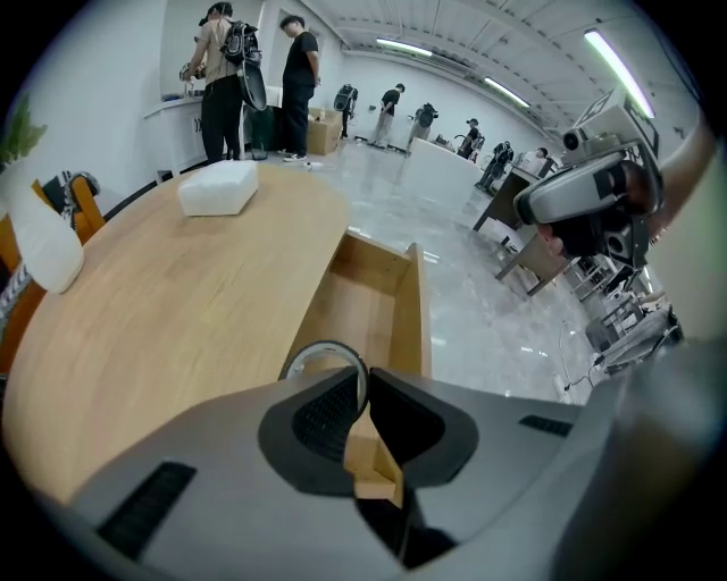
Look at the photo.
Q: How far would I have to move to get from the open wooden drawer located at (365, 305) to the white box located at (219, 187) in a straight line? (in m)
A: Close to 0.282m.
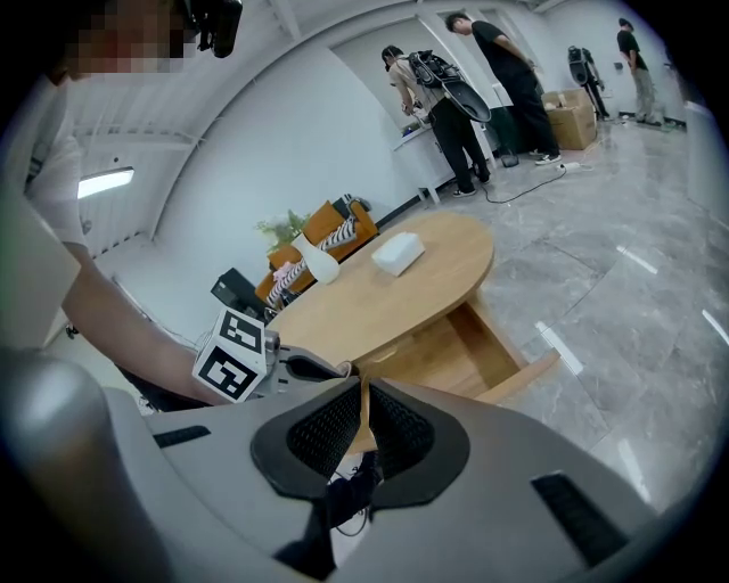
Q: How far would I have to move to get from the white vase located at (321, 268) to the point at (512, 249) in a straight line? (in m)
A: Close to 0.962m.
